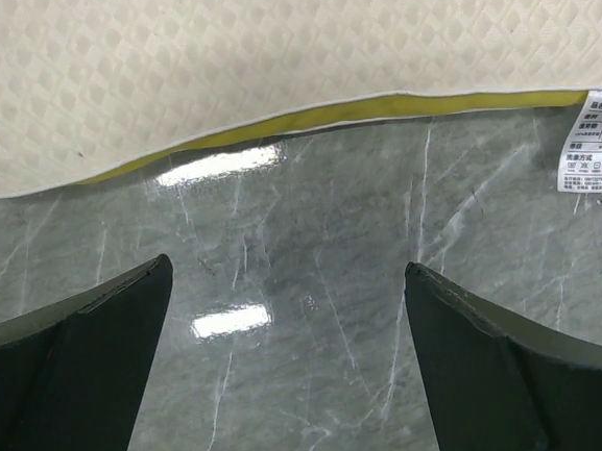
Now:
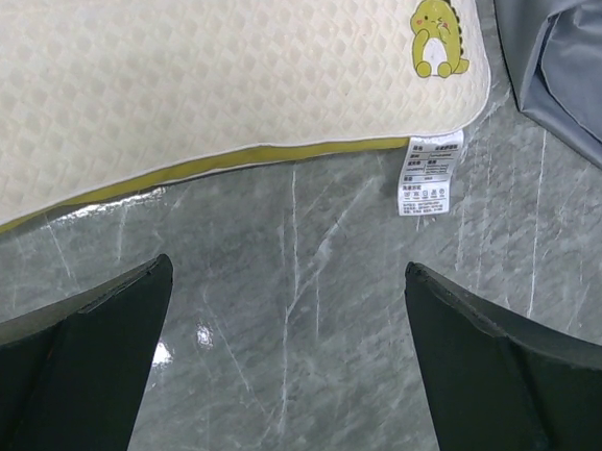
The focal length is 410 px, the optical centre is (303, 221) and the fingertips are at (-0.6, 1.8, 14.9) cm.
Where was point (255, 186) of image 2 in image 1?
[383, 145]
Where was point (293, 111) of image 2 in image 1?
[441, 53]
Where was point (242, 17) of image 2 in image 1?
out of view
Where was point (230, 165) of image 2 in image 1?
[359, 116]
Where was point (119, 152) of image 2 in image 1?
[244, 92]
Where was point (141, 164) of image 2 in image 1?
[266, 106]
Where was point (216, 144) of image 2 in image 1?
[347, 88]
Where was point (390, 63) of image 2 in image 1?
out of view
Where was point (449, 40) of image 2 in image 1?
out of view
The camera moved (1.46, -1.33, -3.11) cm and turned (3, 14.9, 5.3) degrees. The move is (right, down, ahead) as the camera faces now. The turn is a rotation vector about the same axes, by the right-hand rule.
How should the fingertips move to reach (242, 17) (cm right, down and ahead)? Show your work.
Match in image 1: out of view, so can't triangulate
Estimated depth: about 26.0 cm
Right of the camera: about -3.9 cm
Down from the camera: about -13.1 cm
Offset = (right, down, depth) - fingertips = (-3.9, -13.1, 26.0) - (-0.6, 1.8, 14.9) = (-3.3, -14.9, 11.1) cm
Is that point where the fingertips would close? no
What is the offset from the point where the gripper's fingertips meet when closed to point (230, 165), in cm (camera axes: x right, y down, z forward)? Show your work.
Match in image 1: (359, 116)
Lens distortion: small
Corrected for the turn = (359, 116) rotated by (-3, -14.9, -5.3) degrees = (243, 139)
Disparity in y = 139 - 165 = -26 px
Pixels from centre = 139 - 221 = -82 px
Depth = (focal length * move down - pixels from centre * move ahead) / disparity = (410 * (-1.33) - (-82) * (-3.11)) / (-26) = (-545.3 - 255.02) / (-26) = -800.32 / (-26) = 30.8 cm
Right of the camera = (x - centre x) * depth / focal length = (230 - 303) * 30.8 / 410 = -5.5 cm
Down from the camera = (y - centre y) * depth / focal length = (165 - 221) * 30.8 / 410 = -4.2 cm
Offset = (right, down, depth) - fingertips = (-5.5, -4.2, 30.8) - (-0.6, 1.8, 14.9) = (-4.9, -6.0, 15.9) cm
Is that point where the fingertips would close? no
